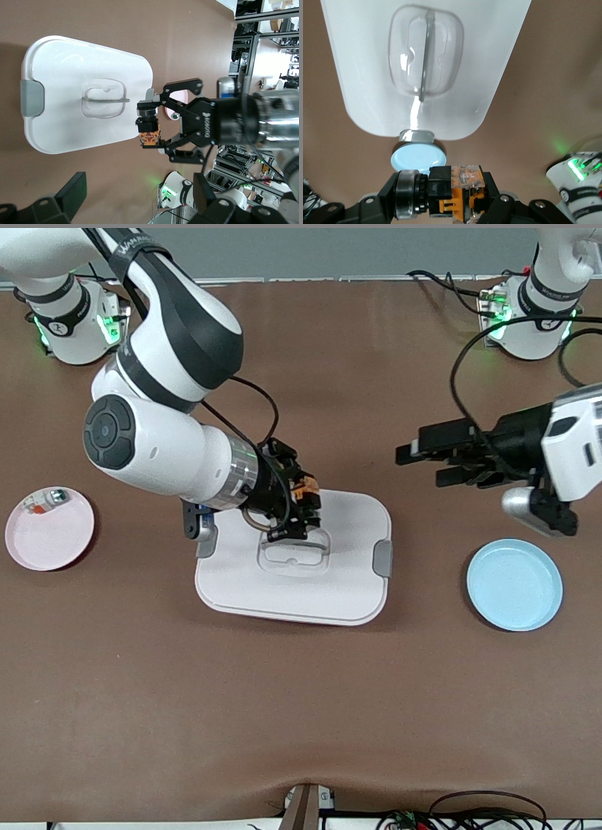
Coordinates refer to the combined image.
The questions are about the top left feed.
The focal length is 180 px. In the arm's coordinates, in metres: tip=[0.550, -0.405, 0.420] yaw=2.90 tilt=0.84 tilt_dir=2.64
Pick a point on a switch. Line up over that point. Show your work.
Switch: at (148, 126)
Where the gripper would land: (41, 122)
Offset right in the picture ≈ 0.114 m
Offset up in the picture ≈ -0.001 m
Picture right, in the arm's axes = (cos(yaw), sin(yaw)) = (cos(2.90), sin(2.90)) = (-0.971, 0.239)
Picture up, in the arm's axes = (-sin(yaw), cos(yaw)) = (-0.239, -0.971)
Move = offset right * picture right + offset up * picture up = 0.114 * (-0.971, 0.239) + (-0.001) * (-0.239, -0.971) = (-0.110, 0.028) m
New position = tip + move = (0.550, -0.405) + (-0.110, 0.028) = (0.440, -0.377) m
Distance to move = sqrt((-0.110)^2 + 0.028^2) = 0.114 m
Lined up before moving (within 0.02 m)? 0.114 >= 0.02, so no
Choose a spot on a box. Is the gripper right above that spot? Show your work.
Box: at (70, 60)
Where the gripper would land: (41, 122)
Offset right in the picture ≈ 0.071 m
Offset up in the picture ≈ 0.111 m
Picture right, in the arm's axes = (cos(yaw), sin(yaw)) = (cos(2.90), sin(2.90)) = (-0.971, 0.239)
Picture up, in the arm's axes = (-sin(yaw), cos(yaw)) = (-0.239, -0.971)
Move = offset right * picture right + offset up * picture up = 0.071 * (-0.971, 0.239) + 0.111 * (-0.239, -0.971) = (-0.095, -0.091) m
New position = tip + move = (0.550, -0.405) + (-0.095, -0.091) = (0.455, -0.496) m
Distance to move = sqrt((-0.095)^2 + (-0.091)^2) = 0.132 m
Lined up (within 0.02 m)? 0.132 >= 0.02, so no
